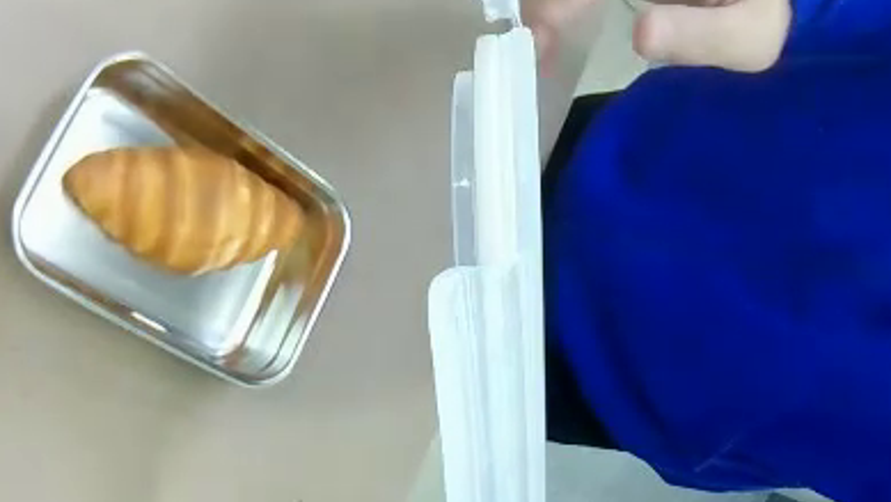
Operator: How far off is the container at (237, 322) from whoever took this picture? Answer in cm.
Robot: 50.7cm
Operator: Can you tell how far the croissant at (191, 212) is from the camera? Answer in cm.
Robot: 43.3cm
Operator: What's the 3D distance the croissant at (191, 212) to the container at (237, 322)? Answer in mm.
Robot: 96mm
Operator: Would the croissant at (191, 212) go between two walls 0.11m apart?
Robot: yes
